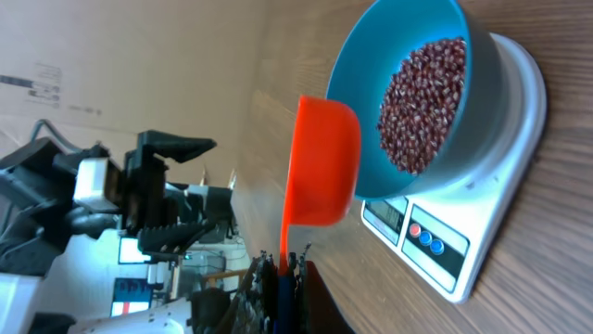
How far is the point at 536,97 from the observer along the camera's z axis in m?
0.206

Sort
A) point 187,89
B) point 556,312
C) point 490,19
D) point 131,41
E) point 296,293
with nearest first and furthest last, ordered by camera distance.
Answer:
point 296,293, point 556,312, point 490,19, point 131,41, point 187,89

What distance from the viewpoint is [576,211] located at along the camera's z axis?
19.6cm

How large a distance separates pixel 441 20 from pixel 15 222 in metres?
0.474

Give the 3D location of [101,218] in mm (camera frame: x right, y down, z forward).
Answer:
(-223, 61, 345)

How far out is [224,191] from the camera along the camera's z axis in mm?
1140

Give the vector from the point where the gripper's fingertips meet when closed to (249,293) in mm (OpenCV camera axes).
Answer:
(-10, -6, -26)

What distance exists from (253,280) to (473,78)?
16.0 centimetres

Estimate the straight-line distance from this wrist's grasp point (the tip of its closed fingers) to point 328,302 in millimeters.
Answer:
30

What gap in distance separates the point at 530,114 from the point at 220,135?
917 millimetres

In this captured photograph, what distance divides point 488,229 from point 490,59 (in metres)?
0.127

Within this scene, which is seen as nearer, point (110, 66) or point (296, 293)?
point (296, 293)

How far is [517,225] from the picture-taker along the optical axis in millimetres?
227

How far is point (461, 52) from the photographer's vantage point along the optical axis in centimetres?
23.1

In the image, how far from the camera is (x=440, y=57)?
248 mm

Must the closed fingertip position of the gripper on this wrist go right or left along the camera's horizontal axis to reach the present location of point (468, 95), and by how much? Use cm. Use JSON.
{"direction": "right", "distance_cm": 9.6}

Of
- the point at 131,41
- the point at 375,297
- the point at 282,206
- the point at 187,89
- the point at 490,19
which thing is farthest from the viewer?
the point at 187,89

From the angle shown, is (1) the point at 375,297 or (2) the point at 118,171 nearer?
(2) the point at 118,171

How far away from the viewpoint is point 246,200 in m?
0.924

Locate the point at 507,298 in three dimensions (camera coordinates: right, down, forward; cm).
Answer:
(16.3, 10.1, 22.8)

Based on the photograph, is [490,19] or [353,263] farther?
[353,263]

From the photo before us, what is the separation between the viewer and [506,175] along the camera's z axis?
21.8 centimetres

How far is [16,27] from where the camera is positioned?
695mm

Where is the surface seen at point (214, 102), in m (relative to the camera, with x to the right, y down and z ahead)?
(-0.256, -0.203, 0.969)

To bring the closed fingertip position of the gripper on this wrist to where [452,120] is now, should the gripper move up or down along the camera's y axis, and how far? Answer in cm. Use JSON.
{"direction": "up", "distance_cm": 7.0}

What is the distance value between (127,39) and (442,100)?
83.7 cm

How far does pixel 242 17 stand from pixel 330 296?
3.075ft
